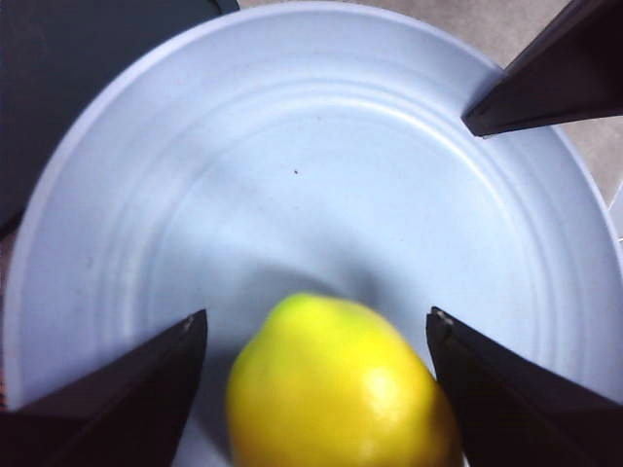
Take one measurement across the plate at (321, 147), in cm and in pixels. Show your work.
Physical size ≈ 19.6 cm
Edges: (9, 275), (591, 179)
Apparent size = sqrt((591 - 9)^2 + (275 - 179)^2) = 590 px
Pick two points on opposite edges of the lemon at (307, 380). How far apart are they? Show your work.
Physical size ≈ 5.1 cm
Edges: (229, 380), (434, 380)
Apparent size = 434 - 229 = 205 px
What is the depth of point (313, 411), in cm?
9.4
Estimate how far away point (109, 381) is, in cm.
8.8
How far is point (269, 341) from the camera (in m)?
0.11
